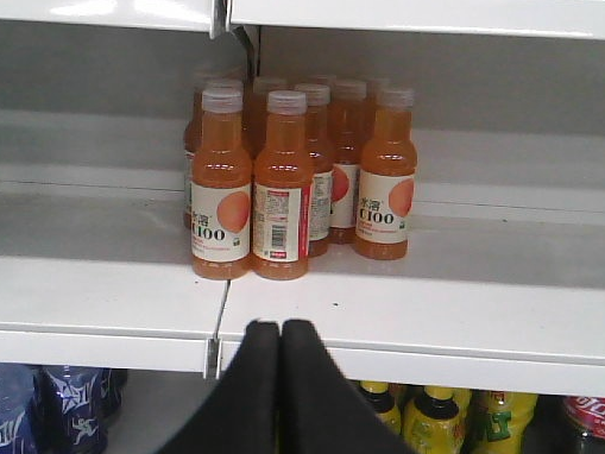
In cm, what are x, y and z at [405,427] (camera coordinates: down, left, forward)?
(22.2, -11.4, 66.6)

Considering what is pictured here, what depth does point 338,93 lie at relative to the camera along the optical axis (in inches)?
27.07

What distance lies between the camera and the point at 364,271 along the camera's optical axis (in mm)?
671

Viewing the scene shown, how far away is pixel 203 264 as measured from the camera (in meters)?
0.627

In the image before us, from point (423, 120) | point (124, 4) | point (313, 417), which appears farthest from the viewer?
point (423, 120)

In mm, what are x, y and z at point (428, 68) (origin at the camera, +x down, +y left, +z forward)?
(-210, -165, 784)

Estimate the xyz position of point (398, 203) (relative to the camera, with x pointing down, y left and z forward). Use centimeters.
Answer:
(-2.6, -10.9, 67.6)

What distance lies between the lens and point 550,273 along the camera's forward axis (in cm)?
69.8

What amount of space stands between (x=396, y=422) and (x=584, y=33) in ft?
1.429

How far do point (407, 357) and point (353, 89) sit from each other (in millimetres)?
320

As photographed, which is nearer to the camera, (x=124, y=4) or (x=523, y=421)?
(x=124, y=4)

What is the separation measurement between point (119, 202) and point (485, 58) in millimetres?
532

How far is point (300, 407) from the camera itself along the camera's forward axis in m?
0.086

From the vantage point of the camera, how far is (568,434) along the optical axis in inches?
29.65

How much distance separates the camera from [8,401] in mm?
642

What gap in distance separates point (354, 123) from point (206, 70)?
22.5 cm

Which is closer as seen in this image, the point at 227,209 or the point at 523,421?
the point at 227,209

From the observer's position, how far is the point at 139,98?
2.609ft

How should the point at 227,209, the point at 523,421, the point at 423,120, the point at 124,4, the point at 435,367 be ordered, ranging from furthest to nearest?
the point at 423,120
the point at 523,421
the point at 227,209
the point at 435,367
the point at 124,4

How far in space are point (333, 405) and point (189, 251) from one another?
0.622 meters

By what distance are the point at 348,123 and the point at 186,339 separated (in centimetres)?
32.2

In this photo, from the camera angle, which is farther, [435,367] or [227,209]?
[227,209]

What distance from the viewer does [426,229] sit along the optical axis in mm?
799
